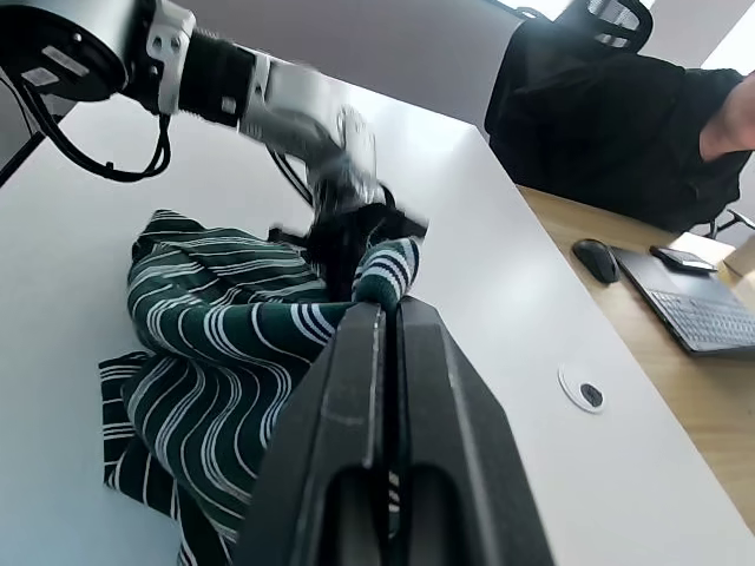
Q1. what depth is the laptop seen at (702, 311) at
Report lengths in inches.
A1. ~26.8 inches

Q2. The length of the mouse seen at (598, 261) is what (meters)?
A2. ~0.097 meters

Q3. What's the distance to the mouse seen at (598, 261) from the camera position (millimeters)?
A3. ~667 millimeters

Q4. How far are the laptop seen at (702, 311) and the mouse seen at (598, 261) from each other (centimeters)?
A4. ~22.9 centimeters

